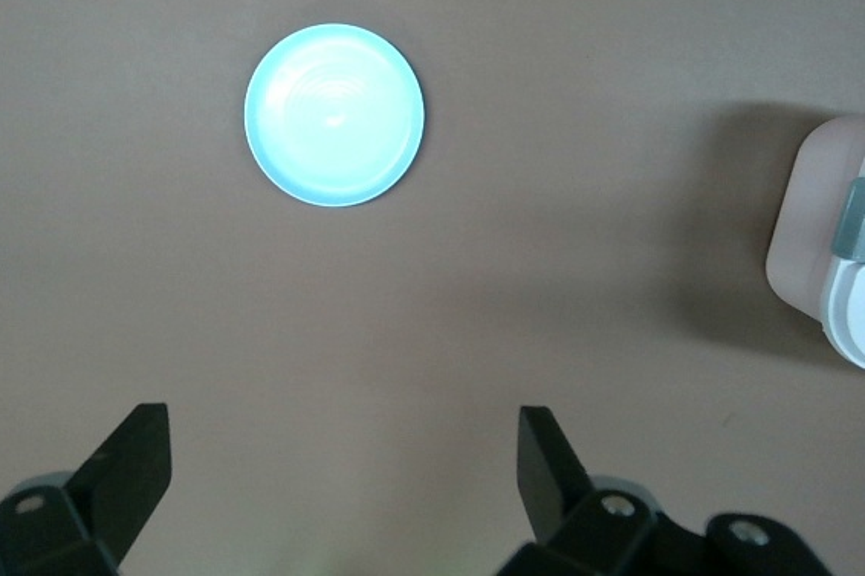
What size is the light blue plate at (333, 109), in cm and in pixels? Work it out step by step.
True size ≈ 18.4 cm
Opposite edges: (334, 25), (334, 205)
Apparent size = 205 − 25 = 180 px
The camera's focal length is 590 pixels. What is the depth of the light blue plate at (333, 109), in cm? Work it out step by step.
Depth = focal length × true size / apparent size = 590 × 18.4 / 180 = 60.3 cm
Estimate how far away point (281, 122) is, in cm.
62.0
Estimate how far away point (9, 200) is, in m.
0.662
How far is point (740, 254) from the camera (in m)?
0.619
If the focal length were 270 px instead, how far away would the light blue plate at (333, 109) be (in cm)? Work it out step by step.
Depth = focal length × true size / apparent size = 270 × 18.4 / 180 = 27.6 cm
